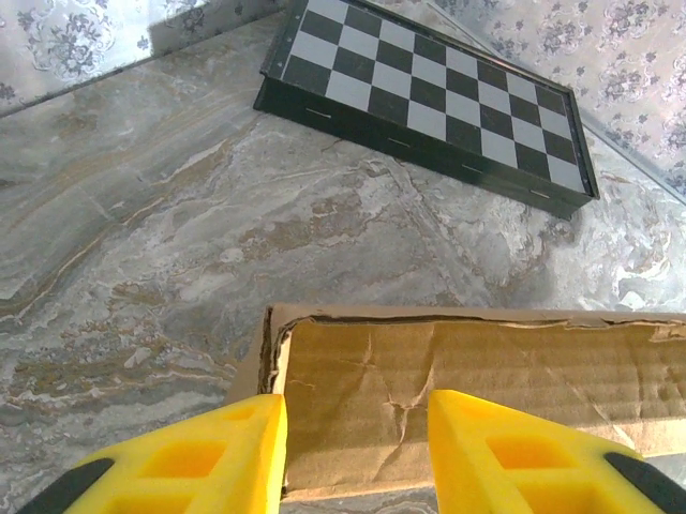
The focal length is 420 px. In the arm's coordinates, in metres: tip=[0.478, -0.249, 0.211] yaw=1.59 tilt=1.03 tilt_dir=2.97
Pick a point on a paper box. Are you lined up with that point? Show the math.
Paper box: at (504, 364)
Where the gripper would land, going straight down: (257, 479)
Offset right in the picture: about 0.059 m
Offset up in the picture: about 0.024 m
Picture right, in the arm's axes = (cos(yaw), sin(yaw)) = (cos(1.59), sin(1.59)) = (-0.019, 1.000)
Picture up, in the arm's axes = (-sin(yaw), cos(yaw)) = (-1.000, -0.019)
Move = offset right * picture right + offset up * picture up = 0.059 * (-0.019, 1.000) + 0.024 * (-1.000, -0.019) = (-0.025, 0.059) m
Target = tip + move = (0.478, -0.249) + (-0.025, 0.059) = (0.453, -0.190) m
Distance to move = sqrt((-0.025)^2 + 0.059^2) = 0.064 m
Lined up (within 0.02 m)? 0.064 >= 0.02, so no
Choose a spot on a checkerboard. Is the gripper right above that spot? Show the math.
Checkerboard: at (429, 91)
Where the gripper would land, going straight down: (257, 479)
Offset right in the picture: about 0.125 m
Offset up in the picture: about 0.348 m
Picture right, in the arm's axes = (cos(yaw), sin(yaw)) = (cos(1.59), sin(1.59)) = (-0.019, 1.000)
Picture up, in the arm's axes = (-sin(yaw), cos(yaw)) = (-1.000, -0.019)
Move = offset right * picture right + offset up * picture up = 0.125 * (-0.019, 1.000) + 0.348 * (-1.000, -0.019) = (-0.350, 0.118) m
Target = tip + move = (0.478, -0.249) + (-0.350, 0.118) = (0.128, -0.131) m
Distance to move = sqrt((-0.350)^2 + 0.118^2) = 0.369 m
Lined up (within 0.02 m)? 0.369 >= 0.02, so no
